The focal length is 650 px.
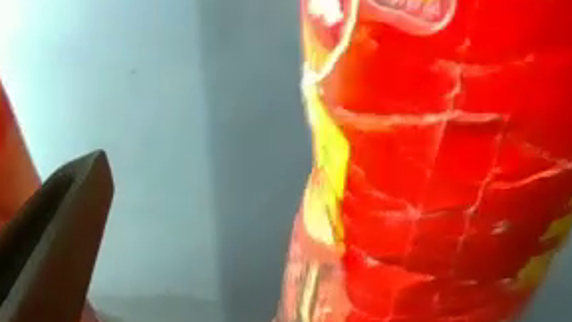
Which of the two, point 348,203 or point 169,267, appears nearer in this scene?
point 348,203

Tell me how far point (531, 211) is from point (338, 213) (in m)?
0.034

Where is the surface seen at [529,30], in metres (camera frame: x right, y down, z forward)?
(0.029, -0.015, 0.076)

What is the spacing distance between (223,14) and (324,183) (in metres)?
0.261

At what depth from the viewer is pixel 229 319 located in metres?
0.239

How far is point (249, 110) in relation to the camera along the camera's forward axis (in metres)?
0.315

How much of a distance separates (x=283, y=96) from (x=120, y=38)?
94mm

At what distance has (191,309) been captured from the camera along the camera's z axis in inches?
9.52

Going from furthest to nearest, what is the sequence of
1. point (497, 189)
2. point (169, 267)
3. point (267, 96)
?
1. point (267, 96)
2. point (169, 267)
3. point (497, 189)

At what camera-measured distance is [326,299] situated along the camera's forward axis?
142 mm

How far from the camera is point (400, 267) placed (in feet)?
0.383

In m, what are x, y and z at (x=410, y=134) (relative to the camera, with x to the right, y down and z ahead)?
(0.018, -0.004, 0.093)

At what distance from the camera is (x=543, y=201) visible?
0.100 m

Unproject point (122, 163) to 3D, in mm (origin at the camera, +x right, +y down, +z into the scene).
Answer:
(-72, 2, 290)

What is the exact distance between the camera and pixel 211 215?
27.2 centimetres

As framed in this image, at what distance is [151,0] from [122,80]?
6.6 centimetres

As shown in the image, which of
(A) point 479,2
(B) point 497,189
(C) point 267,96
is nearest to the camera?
(A) point 479,2

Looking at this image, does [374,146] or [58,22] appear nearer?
[374,146]

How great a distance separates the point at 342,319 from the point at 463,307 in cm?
2.9

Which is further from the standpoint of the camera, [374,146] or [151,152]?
[151,152]

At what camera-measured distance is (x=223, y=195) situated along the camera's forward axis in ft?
0.919

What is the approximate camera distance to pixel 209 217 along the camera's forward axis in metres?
0.272

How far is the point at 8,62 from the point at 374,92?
282 millimetres
